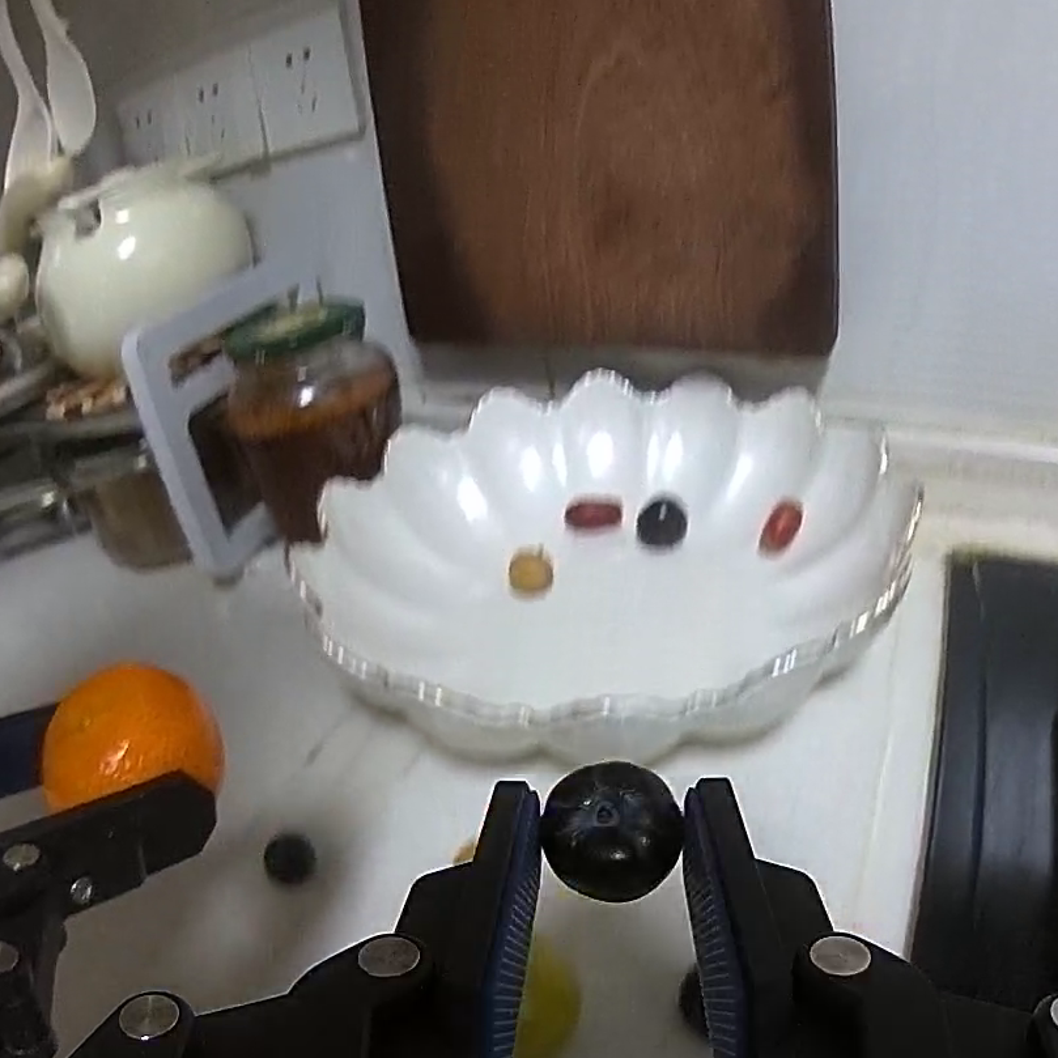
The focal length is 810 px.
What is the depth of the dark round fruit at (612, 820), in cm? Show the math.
Real size ≈ 2.2 cm
Edge pixels: (612, 761), (612, 903)
Size in the image = 903 − 761 = 142 px
Distance from the camera = focal length × real size ÷ size in the image = 810 × 2.2 ÷ 142 = 12.5 cm
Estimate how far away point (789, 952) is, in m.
0.079
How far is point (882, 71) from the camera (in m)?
0.332
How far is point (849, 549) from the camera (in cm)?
37.2
